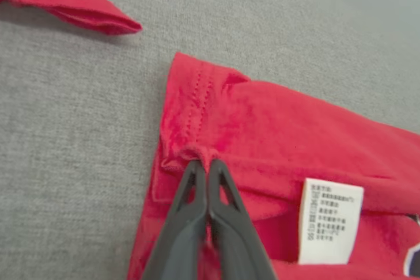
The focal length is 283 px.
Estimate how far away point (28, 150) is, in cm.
9.7
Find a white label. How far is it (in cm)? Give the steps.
Pixel: (330, 222)
Endpoints: (323, 263), (333, 182)
Size in the image = √((333 − 323)² + (263 − 182)²) = 82 px
Real size ≈ 3.3 cm
Depth = focal length × real size / size in the image = 283 × 3.3 / 82 = 11.4 cm
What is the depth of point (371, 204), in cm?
14.2
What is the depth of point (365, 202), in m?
0.140
